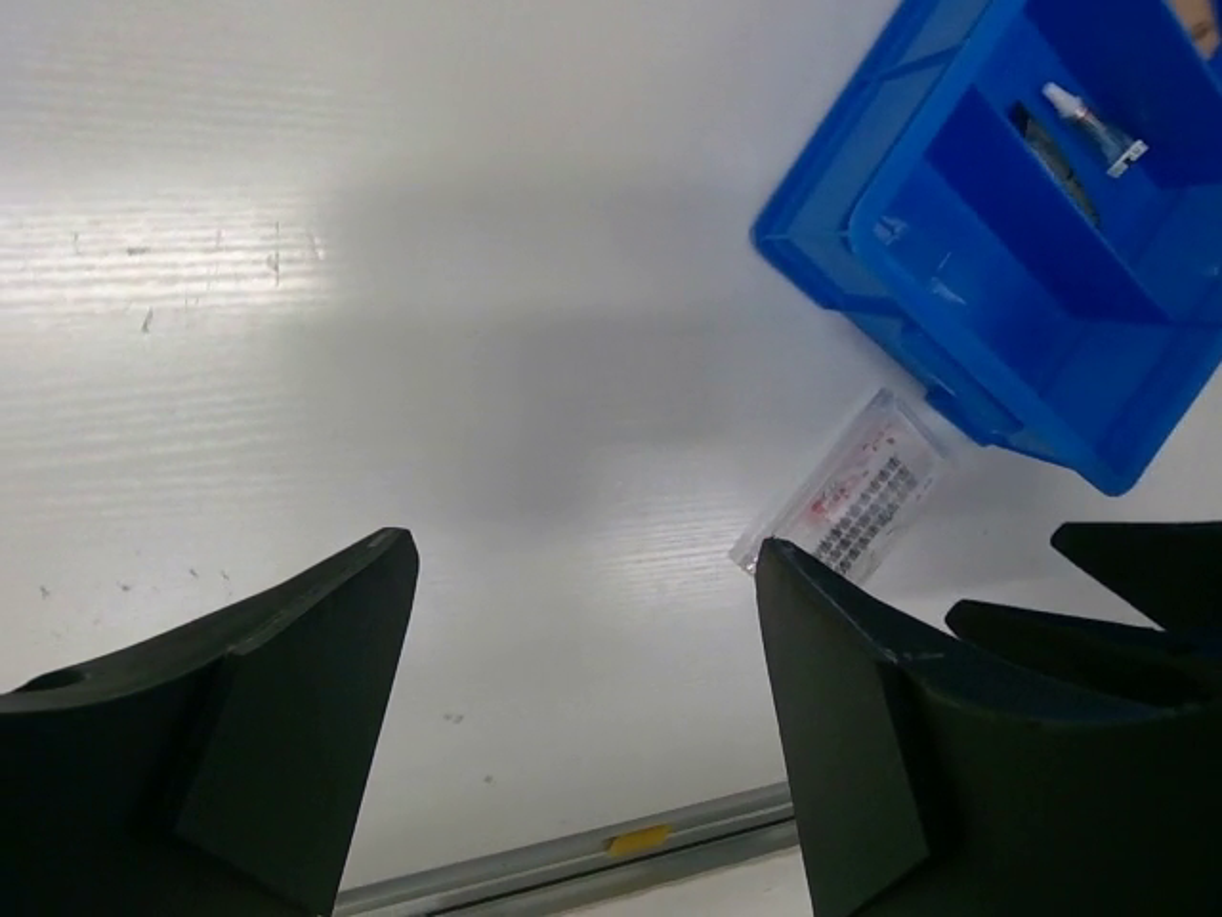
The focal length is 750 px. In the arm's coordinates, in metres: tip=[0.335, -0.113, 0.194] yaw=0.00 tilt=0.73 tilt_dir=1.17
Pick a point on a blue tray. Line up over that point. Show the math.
Blue tray: pixel (1058, 325)
Spot straight below the gripper: (456, 415)
Error right in the image ≈ 0.320 m
Error up in the image ≈ 0.036 m
Image right, in the arm's axes = (cos(yaw), sin(yaw)) = (cos(0.00), sin(0.00)) = (1.000, 0.000)
Image up, in the arm's axes = (-sin(yaw), cos(yaw)) = (0.000, 1.000)
Move = error right × image right + error up × image up = 0.320 × (1.000, 0.000) + 0.036 × (0.000, 1.000) = (0.320, 0.036) m
New position = tip + move = (0.335, -0.113) + (0.320, 0.036) = (0.655, -0.077) m
Distance to move = √(0.320² + 0.036²) = 0.322 m
Lined up to begin with (within 0.02 m)? 0.322 ≥ 0.02, so no
